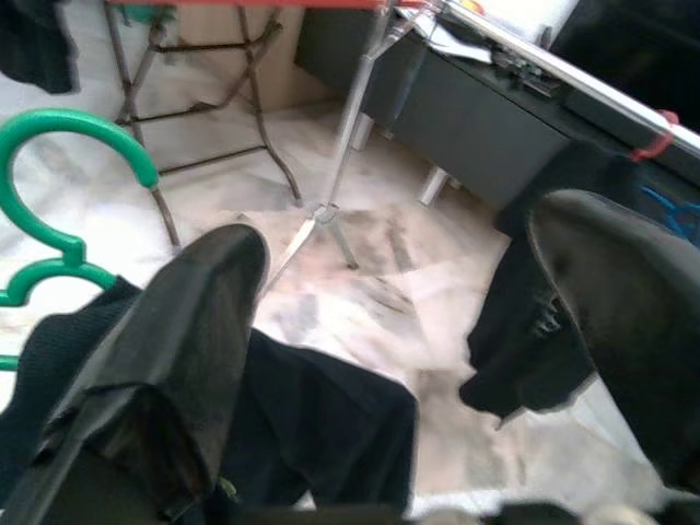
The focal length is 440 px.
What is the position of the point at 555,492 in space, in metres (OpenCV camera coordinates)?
(0.494, 0.576, 1.074)

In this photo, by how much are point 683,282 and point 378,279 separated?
1.325 m

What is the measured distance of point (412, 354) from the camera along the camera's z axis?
122.7 centimetres

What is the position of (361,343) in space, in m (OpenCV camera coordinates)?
(0.025, 0.236, 1.199)

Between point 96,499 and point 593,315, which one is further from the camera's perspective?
point 593,315

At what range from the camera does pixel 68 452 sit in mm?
58

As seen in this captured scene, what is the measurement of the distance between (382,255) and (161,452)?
1.406 m

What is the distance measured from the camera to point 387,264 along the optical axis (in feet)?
4.746

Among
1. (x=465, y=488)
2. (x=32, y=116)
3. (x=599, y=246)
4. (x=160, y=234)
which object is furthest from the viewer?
(x=160, y=234)

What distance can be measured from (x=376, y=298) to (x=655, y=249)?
4.152 ft

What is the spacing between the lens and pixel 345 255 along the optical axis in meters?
1.320

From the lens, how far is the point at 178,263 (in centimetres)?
7.5

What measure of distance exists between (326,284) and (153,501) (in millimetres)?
1236

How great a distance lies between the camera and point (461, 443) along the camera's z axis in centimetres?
108.8

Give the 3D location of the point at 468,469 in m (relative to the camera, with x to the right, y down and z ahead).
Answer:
(0.276, 0.506, 1.047)

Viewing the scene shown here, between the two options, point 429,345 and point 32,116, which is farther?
point 429,345

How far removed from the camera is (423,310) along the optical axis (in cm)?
135.7

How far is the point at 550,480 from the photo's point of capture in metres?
1.094

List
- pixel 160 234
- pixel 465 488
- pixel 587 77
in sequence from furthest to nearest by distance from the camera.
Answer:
pixel 160 234 → pixel 465 488 → pixel 587 77

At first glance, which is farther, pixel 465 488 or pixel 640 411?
pixel 465 488

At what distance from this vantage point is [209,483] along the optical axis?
0.241ft
